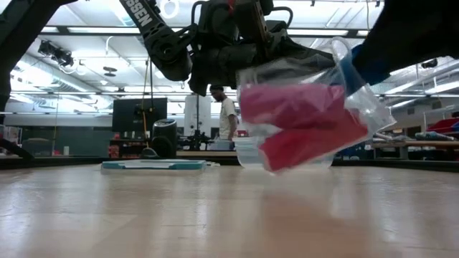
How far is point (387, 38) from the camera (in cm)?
22.7
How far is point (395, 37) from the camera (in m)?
0.221
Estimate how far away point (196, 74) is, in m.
0.369
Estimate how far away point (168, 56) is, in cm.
34.1
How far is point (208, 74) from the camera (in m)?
0.356
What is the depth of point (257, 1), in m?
0.254
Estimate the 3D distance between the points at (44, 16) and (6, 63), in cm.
9.9
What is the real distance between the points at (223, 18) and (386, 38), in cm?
22.2
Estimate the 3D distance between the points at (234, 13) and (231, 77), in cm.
9.8
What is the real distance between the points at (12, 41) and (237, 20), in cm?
37.9
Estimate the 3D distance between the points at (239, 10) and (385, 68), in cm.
18.2
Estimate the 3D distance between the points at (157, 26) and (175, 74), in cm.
7.5
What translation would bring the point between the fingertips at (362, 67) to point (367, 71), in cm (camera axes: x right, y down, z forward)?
1.4, 0.1, 1.4
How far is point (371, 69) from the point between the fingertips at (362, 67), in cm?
2.1
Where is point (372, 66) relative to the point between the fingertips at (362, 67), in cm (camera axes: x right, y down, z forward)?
1.9, -0.5, 1.1
